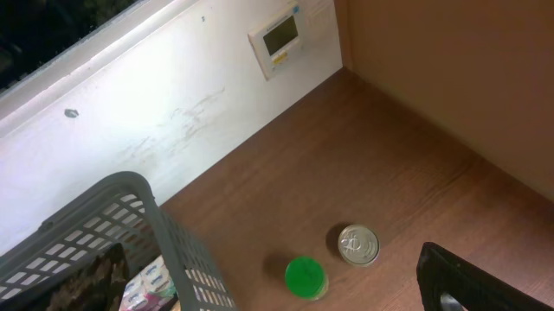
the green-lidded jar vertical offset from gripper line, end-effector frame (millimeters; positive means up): -318
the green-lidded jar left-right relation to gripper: right
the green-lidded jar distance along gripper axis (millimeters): 269
